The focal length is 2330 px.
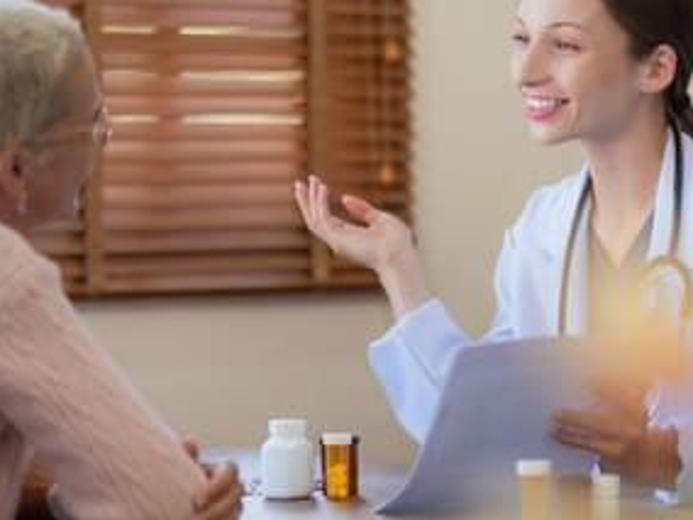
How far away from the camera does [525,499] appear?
7.39 ft

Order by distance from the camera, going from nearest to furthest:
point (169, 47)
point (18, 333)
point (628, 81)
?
point (18, 333) < point (628, 81) < point (169, 47)

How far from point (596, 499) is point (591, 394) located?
0.47 ft

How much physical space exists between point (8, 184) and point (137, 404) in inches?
11.9

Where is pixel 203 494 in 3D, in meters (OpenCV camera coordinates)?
(-0.14, 0.23, 2.34)

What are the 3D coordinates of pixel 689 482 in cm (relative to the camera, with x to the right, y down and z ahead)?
(35, 23, 241)

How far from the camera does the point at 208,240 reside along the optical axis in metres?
4.66

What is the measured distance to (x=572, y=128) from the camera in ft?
9.22

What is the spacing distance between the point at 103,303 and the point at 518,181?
1039mm

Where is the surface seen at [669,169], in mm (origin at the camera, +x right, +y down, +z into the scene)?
(382, -107, 2762)

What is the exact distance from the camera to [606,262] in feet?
9.34

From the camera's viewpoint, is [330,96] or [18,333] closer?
[18,333]

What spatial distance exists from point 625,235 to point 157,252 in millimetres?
1923

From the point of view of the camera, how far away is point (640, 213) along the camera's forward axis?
2.81 meters

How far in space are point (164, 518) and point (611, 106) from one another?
0.83 m

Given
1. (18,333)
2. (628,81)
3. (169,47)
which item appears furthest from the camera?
(169,47)

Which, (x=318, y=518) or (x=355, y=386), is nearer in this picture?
(x=318, y=518)

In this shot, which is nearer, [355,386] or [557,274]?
[557,274]

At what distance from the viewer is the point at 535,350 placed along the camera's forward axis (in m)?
2.34

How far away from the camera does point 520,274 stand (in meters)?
2.91

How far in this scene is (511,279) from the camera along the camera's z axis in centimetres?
293

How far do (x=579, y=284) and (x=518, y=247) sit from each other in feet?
0.41

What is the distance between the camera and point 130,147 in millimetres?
4587
